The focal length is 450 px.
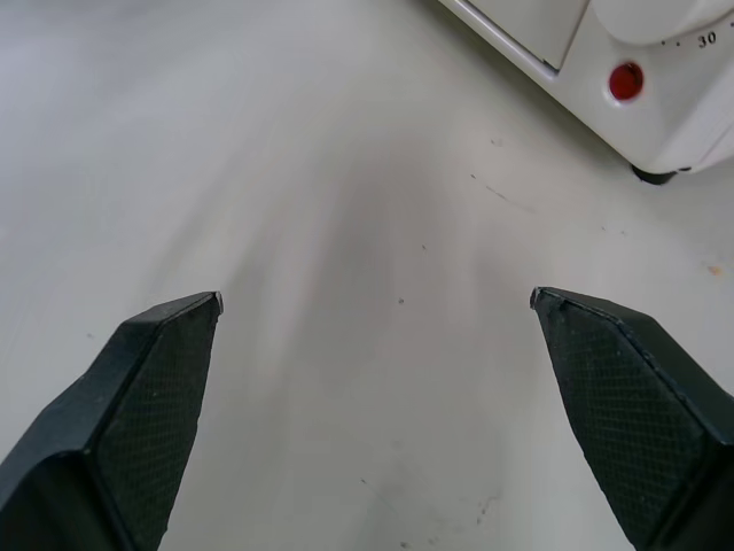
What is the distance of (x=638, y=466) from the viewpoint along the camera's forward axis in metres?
0.068

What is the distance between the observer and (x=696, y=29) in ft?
0.415

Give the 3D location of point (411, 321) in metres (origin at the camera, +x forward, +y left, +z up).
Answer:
(0.139, -0.015, -0.014)

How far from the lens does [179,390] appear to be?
0.257ft

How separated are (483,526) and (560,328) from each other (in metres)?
0.055

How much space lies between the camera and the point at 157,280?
0.464 feet

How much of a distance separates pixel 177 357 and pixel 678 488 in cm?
7.8

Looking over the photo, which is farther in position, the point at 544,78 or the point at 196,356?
the point at 544,78

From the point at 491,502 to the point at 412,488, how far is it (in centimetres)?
2.0

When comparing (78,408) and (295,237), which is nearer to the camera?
(78,408)

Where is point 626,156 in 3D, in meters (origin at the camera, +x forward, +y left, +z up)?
(0.162, -0.096, 0.043)

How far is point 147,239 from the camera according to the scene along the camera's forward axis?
14.9cm

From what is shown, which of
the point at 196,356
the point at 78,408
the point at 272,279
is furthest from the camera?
the point at 272,279

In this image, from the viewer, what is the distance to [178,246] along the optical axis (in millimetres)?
149

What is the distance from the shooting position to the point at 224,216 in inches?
6.17

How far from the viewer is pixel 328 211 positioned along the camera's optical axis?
16.2cm

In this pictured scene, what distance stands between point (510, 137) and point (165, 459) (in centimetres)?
17.8

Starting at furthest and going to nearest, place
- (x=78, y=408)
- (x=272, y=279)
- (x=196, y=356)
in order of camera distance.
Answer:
(x=272, y=279) > (x=196, y=356) > (x=78, y=408)

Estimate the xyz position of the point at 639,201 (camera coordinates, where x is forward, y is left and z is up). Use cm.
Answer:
(17.8, -11.1, 2.9)

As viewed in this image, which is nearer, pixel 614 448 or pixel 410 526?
pixel 614 448

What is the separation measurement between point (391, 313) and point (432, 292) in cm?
1.6

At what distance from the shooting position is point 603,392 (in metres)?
0.076

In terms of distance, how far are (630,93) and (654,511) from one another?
13.9 centimetres
